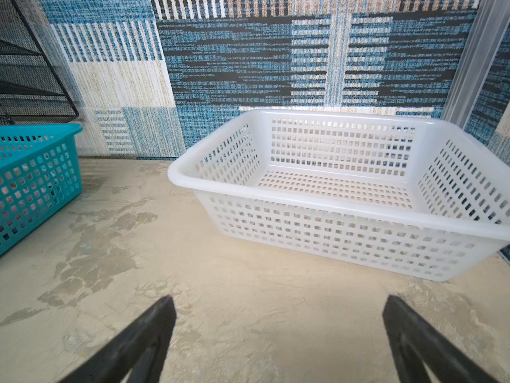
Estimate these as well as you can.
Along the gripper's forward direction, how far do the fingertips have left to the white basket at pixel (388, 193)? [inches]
To be level with the white basket at pixel (388, 193), the gripper must still advance 10.0 inches.

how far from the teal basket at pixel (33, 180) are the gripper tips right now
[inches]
The straight-line distance between the gripper tips and the teal basket at pixel (33, 180) is 15.7 inches.

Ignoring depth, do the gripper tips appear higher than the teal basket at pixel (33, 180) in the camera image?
No.

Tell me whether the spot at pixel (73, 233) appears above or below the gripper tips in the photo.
In the photo, the spot at pixel (73, 233) is above the gripper tips.

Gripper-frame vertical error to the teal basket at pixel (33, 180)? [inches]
In the gripper's frame, the vertical correction needed to align with the teal basket at pixel (33, 180) is 1.4 inches down.

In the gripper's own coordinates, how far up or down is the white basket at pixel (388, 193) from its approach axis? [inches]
The up/down move of the end effector in its own frame that lines it up with the white basket at pixel (388, 193) is 3.2 inches down.

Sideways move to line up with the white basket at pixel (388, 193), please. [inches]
The left-right offset of the white basket at pixel (388, 193) with respect to the end effector is 7.3 inches to the right.

